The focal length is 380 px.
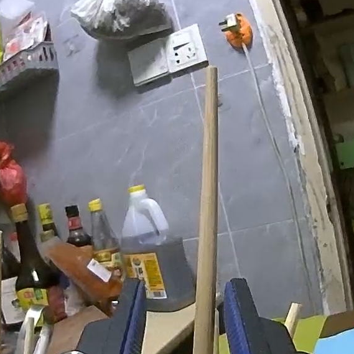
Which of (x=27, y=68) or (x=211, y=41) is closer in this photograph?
(x=211, y=41)

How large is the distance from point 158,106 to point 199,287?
0.699 metres

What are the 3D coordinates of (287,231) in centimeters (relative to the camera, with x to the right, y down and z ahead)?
(20.9, 10.2, 70.1)

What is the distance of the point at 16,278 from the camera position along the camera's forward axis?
29.97 inches

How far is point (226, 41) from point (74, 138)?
0.429m

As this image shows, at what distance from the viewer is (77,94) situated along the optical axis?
894 millimetres

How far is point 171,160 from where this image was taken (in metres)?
0.793

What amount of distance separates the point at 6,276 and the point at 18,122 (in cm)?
44.2

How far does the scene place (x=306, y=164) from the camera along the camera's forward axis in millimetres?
686

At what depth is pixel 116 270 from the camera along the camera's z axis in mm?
813

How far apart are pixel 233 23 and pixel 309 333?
0.554 m

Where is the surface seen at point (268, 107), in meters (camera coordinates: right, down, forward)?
(0.174, -0.131, 0.704)

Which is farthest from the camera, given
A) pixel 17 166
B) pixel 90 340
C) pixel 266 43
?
pixel 17 166

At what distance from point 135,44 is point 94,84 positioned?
0.466ft

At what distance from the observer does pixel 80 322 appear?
0.596 m

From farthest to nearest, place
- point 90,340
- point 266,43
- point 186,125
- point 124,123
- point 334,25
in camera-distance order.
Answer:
point 334,25 → point 124,123 → point 186,125 → point 266,43 → point 90,340

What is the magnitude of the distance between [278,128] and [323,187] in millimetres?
141

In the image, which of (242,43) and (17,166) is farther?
(17,166)

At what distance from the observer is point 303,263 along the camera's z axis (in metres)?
0.690

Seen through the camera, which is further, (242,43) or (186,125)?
(186,125)

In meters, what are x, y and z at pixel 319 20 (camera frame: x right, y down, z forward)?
(0.738, -0.821, 1.777)

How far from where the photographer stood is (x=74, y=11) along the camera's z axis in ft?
2.495

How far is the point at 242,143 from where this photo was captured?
0.728m
